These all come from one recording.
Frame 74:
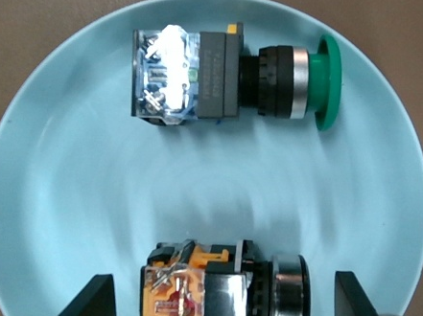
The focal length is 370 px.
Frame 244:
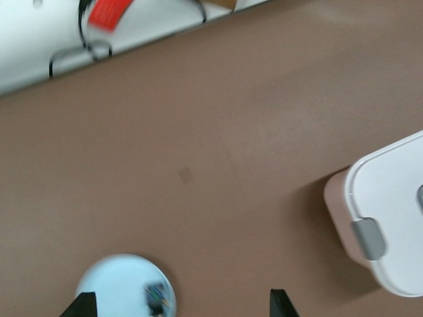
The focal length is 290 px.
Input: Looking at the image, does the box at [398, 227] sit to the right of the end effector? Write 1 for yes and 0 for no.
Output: 1
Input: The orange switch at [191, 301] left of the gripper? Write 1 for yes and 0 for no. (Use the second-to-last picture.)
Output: 1
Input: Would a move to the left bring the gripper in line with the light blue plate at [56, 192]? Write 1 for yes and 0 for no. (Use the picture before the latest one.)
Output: 1
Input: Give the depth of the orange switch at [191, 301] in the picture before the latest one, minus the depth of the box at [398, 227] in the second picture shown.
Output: -0.309 m
